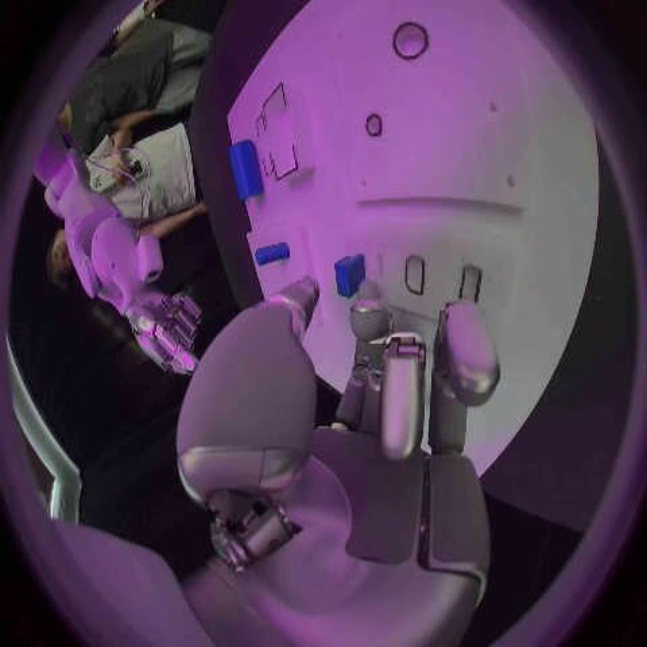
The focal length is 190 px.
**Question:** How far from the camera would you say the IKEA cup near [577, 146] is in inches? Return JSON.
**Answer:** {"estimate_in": null}

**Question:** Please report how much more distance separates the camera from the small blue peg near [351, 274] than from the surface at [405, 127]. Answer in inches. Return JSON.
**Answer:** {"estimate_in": 2.0}

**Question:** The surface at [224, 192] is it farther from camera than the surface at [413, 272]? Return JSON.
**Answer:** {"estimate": true}

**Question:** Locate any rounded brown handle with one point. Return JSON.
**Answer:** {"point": null}

